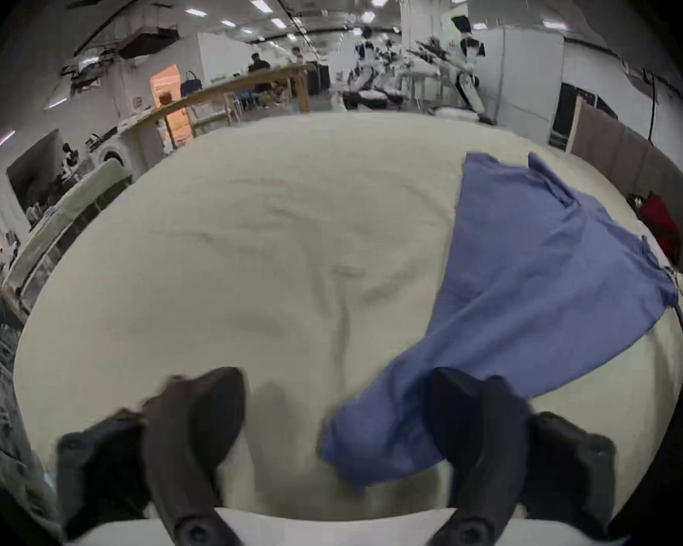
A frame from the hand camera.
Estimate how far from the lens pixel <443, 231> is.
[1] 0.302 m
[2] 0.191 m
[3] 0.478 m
[2]
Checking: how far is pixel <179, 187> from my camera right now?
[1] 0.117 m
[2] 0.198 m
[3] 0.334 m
[3]
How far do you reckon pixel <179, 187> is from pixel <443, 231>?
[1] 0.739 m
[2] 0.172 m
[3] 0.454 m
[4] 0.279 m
[3]
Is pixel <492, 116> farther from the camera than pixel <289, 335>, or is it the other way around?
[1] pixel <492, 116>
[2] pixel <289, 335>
[1]
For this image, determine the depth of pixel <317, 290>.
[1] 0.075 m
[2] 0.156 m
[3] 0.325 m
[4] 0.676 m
[2]
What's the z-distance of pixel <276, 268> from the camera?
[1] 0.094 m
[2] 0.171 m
[2]
